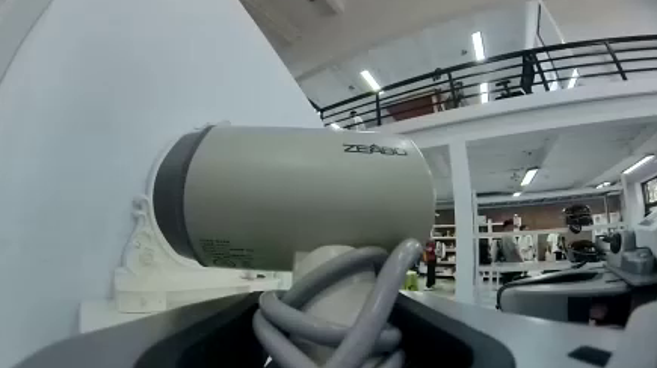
> Judging by the image, how wide do you think the barrel seen at (295, 195) is?
A. 7 cm B. 4 cm
A
> The barrel seen at (295, 195) — depth?
A. 19 cm B. 10 cm
B
